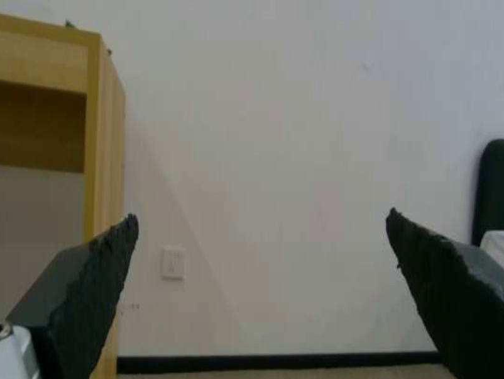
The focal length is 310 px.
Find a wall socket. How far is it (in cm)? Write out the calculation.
Location: (173, 255)
Endpoints: (161, 262), (185, 262)
Apparent span = 185 - 161 = 24 px
True span ≈ 8.8 cm
Distance = focal length · true span / apparent span = 310 · 8.8 / 24 = 113.7 cm
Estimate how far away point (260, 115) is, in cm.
121.4
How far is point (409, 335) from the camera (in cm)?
140.2
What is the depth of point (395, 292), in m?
1.375
